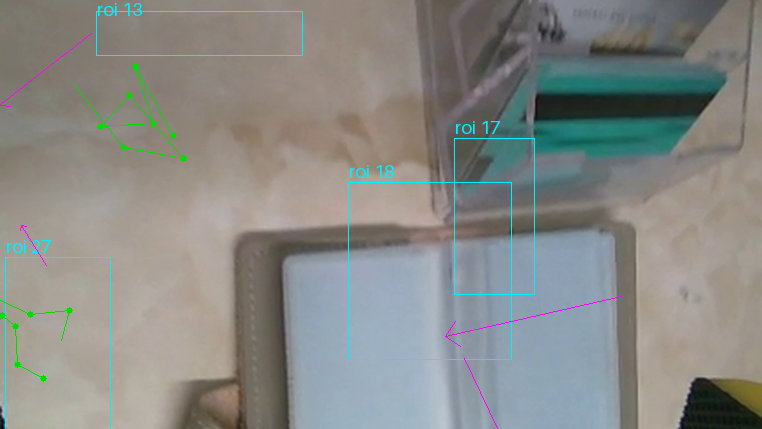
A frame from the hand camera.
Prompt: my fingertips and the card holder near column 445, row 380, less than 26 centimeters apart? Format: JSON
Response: {"value": true}

